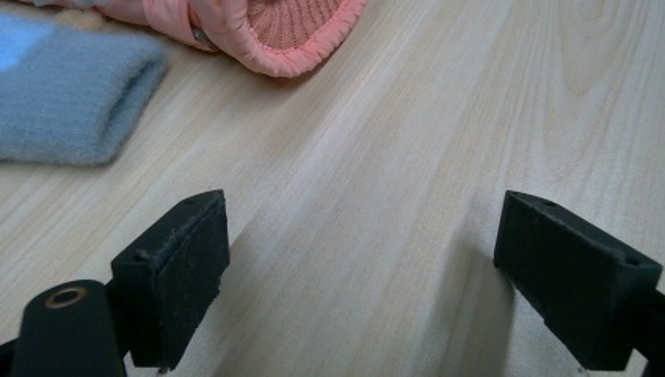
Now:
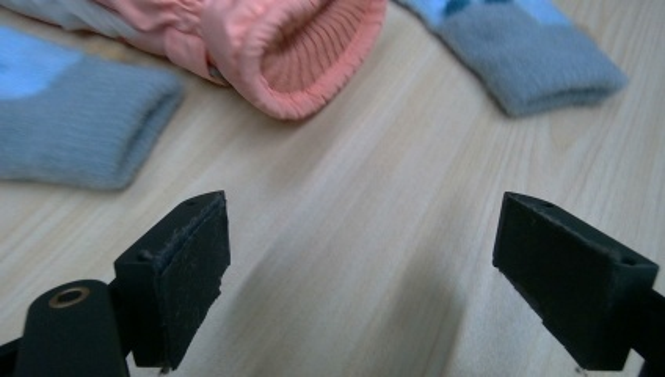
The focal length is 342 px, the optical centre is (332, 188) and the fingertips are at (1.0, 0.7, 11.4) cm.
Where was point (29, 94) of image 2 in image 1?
out of view
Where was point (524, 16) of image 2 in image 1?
out of view
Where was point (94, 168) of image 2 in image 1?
[73, 140]
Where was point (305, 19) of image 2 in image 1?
out of view
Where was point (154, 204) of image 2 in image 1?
[142, 179]
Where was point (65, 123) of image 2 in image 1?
[37, 94]
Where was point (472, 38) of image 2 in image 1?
out of view
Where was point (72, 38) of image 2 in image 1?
[45, 14]
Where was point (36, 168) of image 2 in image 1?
[9, 144]
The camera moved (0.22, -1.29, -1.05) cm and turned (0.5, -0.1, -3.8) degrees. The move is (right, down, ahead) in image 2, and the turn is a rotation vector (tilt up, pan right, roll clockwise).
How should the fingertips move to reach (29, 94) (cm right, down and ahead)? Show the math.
In image 1: out of view, so can't triangulate
Estimated depth ≈ 13.6 cm
Right of the camera ≈ -12.2 cm
Down from the camera ≈ -3.8 cm
Offset = (right, down, depth) - fingertips = (-12.2, -3.8, 13.6) - (1.0, 0.7, 11.4) = (-13.2, -4.5, 2.2) cm
Between the fingers? no
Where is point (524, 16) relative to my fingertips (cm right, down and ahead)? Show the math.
In image 1: out of view, so can't triangulate
Estimated depth ≈ 16.5 cm
Right of the camera ≈ 9.4 cm
Down from the camera ≈ -8.4 cm
Offset = (right, down, depth) - fingertips = (9.4, -8.4, 16.5) - (1.0, 0.7, 11.4) = (8.4, -9.1, 5.1) cm
Between the fingers? no
